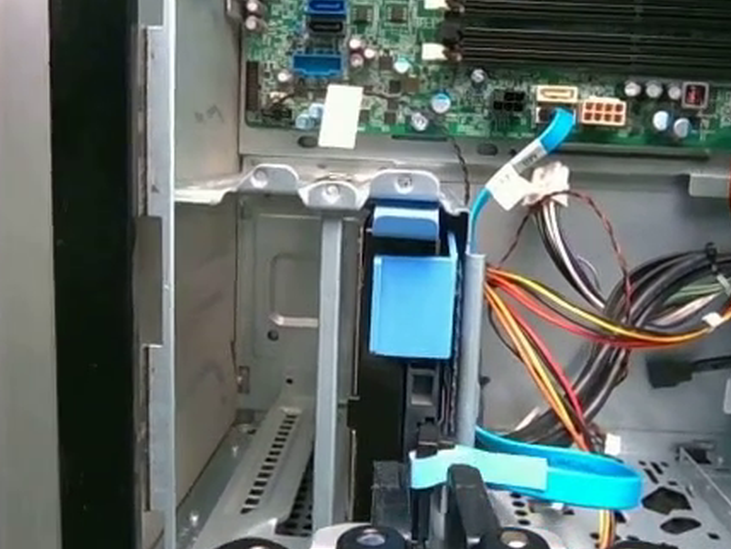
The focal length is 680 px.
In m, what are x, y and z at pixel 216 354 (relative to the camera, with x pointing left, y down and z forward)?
(0.064, 0.034, 0.292)

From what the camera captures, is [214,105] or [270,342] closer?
[214,105]

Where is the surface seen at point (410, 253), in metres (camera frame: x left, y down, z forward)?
(-0.011, -0.005, 0.171)

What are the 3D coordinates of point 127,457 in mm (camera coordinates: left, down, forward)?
(58, 44, 168)

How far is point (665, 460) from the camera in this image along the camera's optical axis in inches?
12.92

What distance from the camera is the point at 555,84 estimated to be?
292mm

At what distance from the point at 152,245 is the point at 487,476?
10.0cm

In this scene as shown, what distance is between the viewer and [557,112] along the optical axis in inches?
10.17

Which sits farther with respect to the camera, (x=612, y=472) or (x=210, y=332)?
(x=210, y=332)

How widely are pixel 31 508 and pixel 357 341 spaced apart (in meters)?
0.28

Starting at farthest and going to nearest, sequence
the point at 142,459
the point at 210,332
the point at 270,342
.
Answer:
the point at 270,342 > the point at 210,332 > the point at 142,459

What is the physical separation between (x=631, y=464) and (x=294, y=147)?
0.22 metres

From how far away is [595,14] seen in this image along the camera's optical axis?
0.28 meters

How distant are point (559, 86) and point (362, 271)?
0.17 meters

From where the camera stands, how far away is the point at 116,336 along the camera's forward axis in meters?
0.16

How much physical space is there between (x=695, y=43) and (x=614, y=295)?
11.4 cm

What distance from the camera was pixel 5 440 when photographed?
36.7 cm

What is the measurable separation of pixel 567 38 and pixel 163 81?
19.4 centimetres

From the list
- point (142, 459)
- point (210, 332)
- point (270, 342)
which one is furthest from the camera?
point (270, 342)

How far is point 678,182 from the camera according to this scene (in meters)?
0.31

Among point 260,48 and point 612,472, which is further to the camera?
point 260,48

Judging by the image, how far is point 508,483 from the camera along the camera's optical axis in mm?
169

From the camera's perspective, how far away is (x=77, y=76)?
0.15 meters
